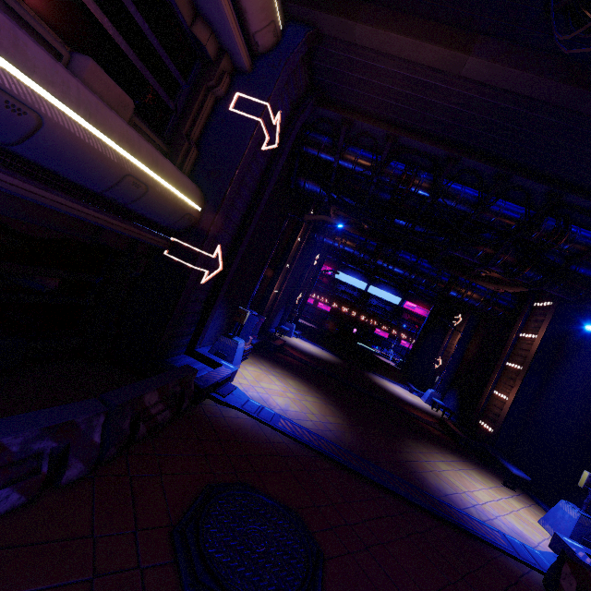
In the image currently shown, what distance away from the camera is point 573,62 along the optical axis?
578 centimetres

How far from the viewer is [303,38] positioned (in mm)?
6988

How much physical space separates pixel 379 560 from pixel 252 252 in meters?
9.51

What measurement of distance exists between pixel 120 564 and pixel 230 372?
5.57 metres

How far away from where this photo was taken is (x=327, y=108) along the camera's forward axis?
945cm

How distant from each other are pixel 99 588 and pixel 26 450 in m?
1.57

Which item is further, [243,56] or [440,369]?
[440,369]

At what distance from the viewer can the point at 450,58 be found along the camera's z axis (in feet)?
20.6

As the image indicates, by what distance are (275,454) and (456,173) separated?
31.7 ft

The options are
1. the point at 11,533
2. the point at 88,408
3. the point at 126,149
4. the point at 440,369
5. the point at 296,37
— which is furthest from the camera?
the point at 440,369

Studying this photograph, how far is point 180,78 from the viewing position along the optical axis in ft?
20.9

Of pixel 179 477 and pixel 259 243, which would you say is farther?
pixel 259 243

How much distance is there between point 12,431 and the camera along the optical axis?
3.01m

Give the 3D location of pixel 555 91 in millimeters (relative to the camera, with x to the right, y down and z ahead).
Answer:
(5275, -4132, 5996)

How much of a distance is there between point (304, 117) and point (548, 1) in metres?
5.93

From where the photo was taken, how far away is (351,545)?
4805 mm

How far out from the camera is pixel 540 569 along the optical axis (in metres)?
6.47

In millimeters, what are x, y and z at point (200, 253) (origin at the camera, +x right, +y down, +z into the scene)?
(-2271, -1008, 7090)

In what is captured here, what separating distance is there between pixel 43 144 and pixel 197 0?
4549 millimetres

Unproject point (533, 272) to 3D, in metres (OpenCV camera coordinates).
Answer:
(8.48, -0.81, 10.54)

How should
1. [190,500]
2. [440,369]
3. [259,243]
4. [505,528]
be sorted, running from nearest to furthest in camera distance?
[190,500]
[505,528]
[259,243]
[440,369]

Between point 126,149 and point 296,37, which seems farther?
point 296,37

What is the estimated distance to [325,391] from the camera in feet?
41.8
